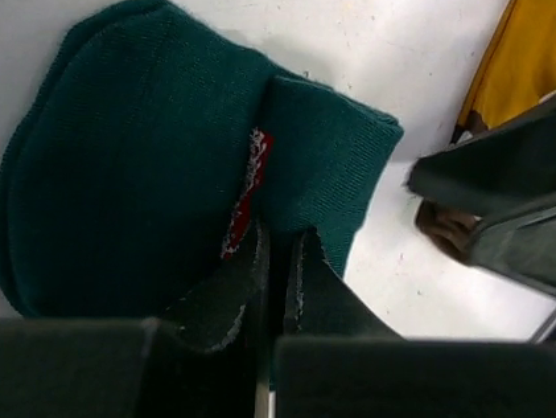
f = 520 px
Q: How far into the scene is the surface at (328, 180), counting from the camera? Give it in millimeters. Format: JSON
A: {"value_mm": 135}
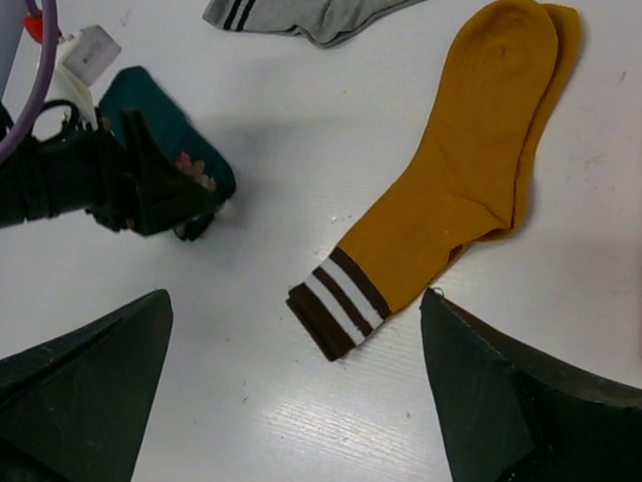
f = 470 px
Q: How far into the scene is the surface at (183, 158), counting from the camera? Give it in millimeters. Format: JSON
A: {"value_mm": 449}
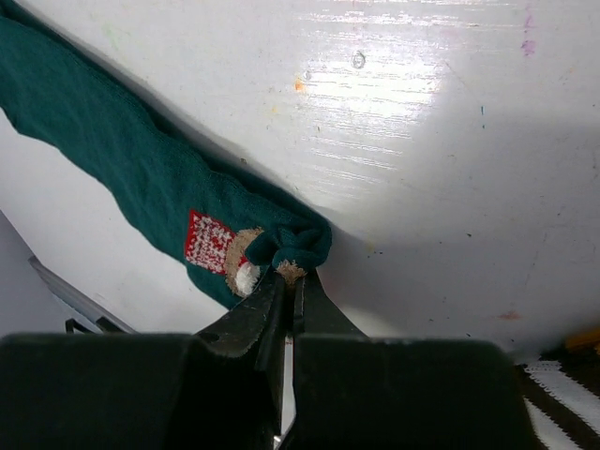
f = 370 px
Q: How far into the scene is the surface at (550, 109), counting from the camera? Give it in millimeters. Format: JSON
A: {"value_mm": 74}
